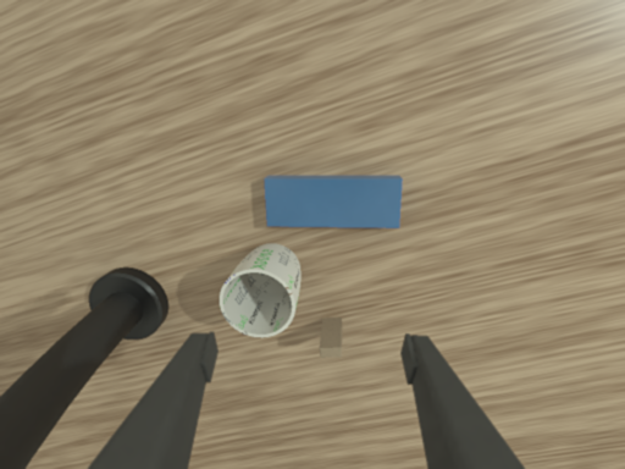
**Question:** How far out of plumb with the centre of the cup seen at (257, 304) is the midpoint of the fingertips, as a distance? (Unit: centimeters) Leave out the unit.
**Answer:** 10.8

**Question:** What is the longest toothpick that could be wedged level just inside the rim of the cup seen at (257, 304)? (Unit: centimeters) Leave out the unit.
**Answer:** 6.6

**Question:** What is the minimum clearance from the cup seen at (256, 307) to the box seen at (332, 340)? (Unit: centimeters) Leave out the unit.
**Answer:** 4.7

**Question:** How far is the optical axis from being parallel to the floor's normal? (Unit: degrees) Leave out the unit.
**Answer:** 20

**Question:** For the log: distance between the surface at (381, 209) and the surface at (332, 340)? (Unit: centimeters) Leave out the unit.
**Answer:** 14.6

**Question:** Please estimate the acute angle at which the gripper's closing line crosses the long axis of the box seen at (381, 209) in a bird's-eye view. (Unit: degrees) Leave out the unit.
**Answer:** 2

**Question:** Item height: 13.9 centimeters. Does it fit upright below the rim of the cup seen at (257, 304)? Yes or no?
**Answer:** no

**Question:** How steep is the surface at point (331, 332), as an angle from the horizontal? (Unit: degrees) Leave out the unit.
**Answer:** 90

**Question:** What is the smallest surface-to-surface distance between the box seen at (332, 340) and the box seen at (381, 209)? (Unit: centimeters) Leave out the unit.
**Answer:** 11.6

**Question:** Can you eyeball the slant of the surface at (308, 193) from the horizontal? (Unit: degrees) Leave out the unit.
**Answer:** 0

